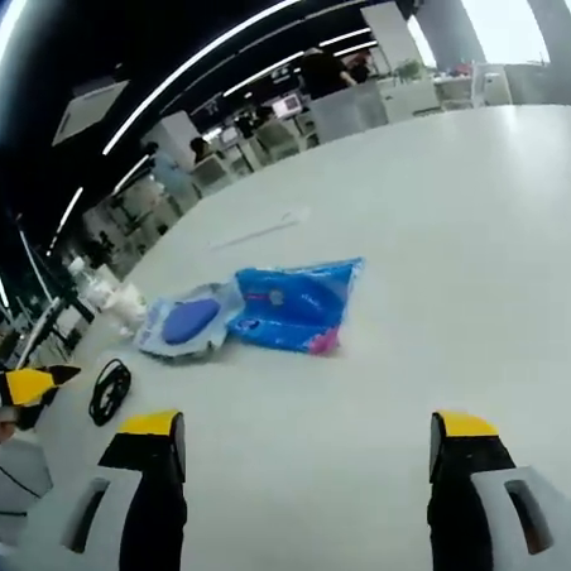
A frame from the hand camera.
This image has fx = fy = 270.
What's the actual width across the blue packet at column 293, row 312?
~7.5cm
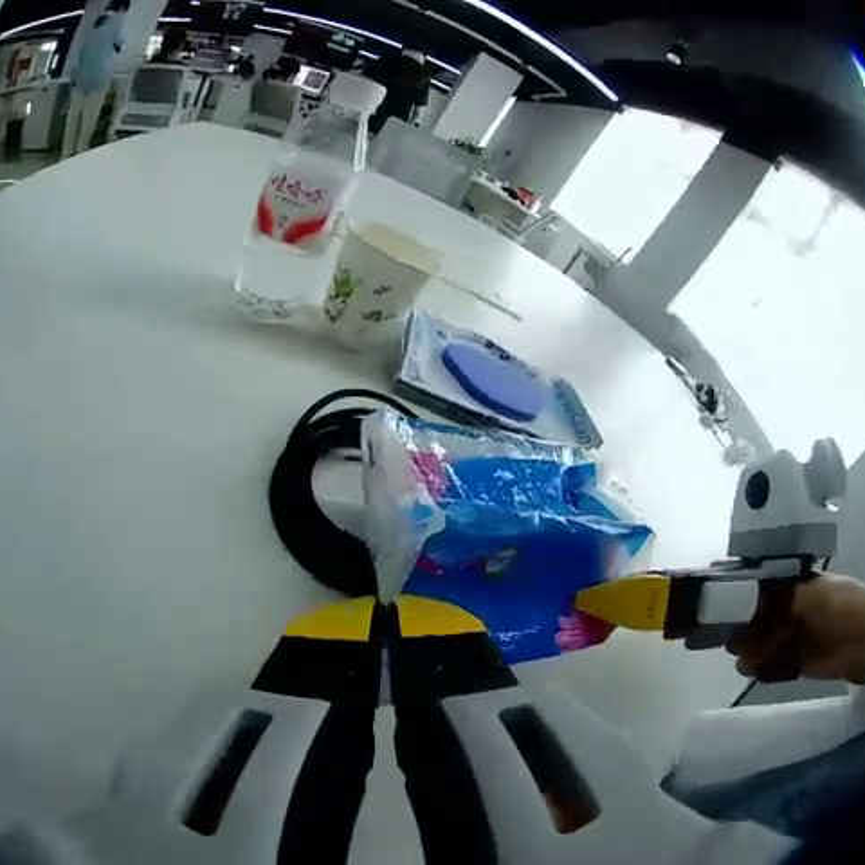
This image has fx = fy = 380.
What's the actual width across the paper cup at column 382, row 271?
~5.7cm
